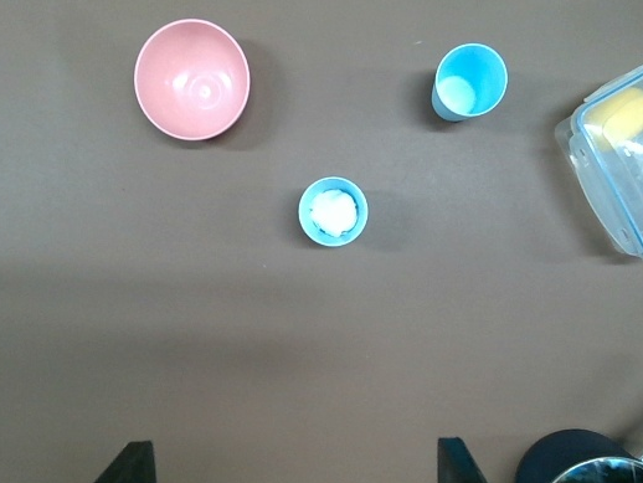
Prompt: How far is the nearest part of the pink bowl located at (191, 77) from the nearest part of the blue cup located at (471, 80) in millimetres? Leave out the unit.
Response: 214

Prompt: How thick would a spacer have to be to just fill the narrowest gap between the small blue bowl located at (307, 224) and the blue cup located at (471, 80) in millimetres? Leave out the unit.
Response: 126

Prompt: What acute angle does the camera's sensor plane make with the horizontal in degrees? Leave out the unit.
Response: 4

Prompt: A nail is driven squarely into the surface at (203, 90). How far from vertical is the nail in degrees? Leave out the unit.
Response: 5

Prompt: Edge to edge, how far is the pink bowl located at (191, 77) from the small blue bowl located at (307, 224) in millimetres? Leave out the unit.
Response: 122

